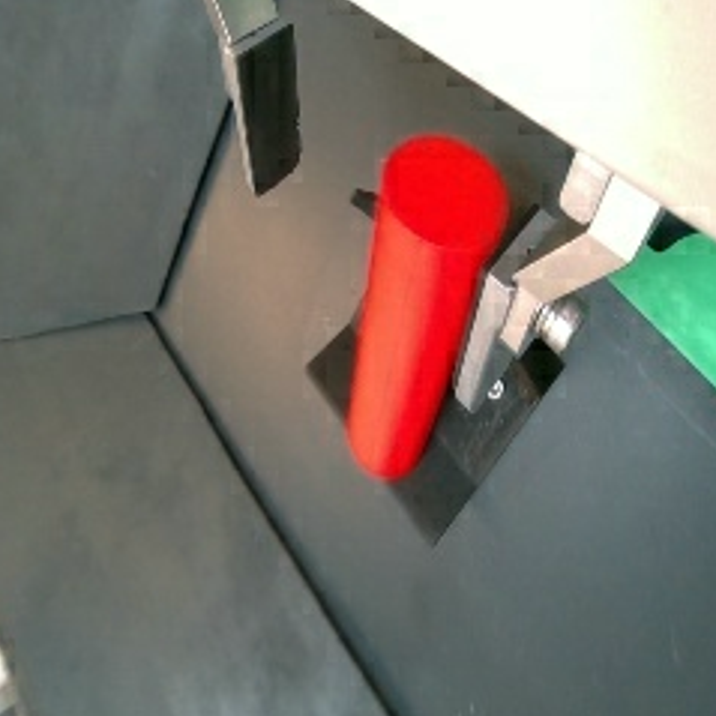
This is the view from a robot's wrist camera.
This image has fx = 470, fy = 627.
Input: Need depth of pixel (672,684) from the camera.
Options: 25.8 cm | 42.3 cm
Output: 25.8 cm
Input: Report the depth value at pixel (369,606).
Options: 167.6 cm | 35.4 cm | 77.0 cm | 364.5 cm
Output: 35.4 cm
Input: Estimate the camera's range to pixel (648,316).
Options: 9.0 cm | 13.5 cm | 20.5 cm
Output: 20.5 cm
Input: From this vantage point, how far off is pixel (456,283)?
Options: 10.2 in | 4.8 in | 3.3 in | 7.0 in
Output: 7.0 in
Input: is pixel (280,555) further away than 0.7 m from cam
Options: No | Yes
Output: No
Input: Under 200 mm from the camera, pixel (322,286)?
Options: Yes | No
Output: No
